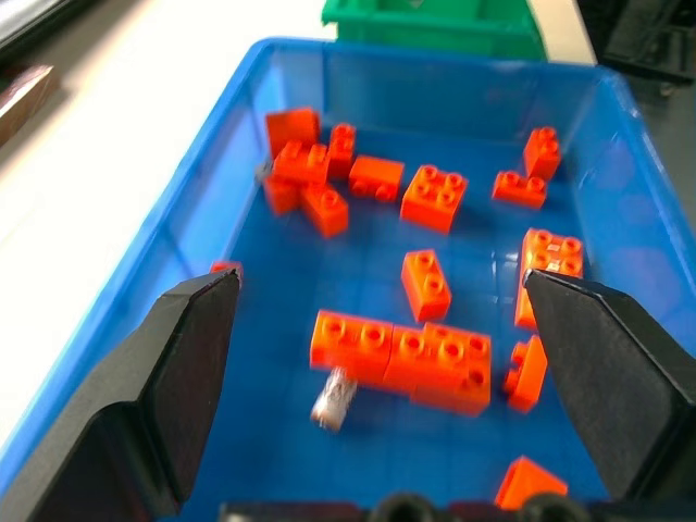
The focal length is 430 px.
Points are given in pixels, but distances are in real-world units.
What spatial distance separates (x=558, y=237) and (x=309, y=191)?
5.73 inches

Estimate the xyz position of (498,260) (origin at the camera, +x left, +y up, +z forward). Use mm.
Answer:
(-86, 1, 244)

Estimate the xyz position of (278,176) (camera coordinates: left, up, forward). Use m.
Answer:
(0.041, 0.052, 0.256)

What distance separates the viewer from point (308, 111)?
0.901 ft

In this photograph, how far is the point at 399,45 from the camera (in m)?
0.298

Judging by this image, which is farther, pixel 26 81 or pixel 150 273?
pixel 26 81

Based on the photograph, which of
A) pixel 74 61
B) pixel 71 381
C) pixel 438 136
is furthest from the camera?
pixel 74 61

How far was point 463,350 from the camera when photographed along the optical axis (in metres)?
0.173

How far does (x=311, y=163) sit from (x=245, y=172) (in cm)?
4.3

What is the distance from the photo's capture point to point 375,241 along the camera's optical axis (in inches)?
9.89

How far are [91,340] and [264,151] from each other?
18.0cm

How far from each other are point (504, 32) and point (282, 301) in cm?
23.1

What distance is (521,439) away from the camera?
0.613 feet

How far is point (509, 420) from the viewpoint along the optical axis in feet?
0.630

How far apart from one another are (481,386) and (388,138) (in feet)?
0.626

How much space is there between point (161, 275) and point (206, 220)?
4.6cm

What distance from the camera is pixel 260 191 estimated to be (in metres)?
0.273

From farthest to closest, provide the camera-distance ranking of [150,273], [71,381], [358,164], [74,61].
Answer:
[74,61], [358,164], [150,273], [71,381]

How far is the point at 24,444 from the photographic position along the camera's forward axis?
0.123 metres

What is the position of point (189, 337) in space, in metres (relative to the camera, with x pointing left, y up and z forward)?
(0.027, -0.013, 0.072)

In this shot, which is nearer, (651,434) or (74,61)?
(651,434)

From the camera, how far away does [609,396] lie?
71mm
